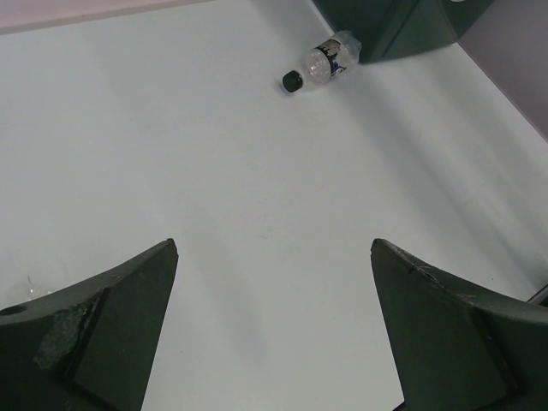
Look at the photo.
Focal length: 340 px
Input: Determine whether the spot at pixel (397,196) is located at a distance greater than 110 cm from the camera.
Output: No
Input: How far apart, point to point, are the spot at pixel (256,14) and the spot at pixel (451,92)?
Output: It's about 40.0 cm.
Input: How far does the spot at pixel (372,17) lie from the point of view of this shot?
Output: Roughly 54.9 cm.
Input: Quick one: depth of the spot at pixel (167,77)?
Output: Approximately 51.7 cm.
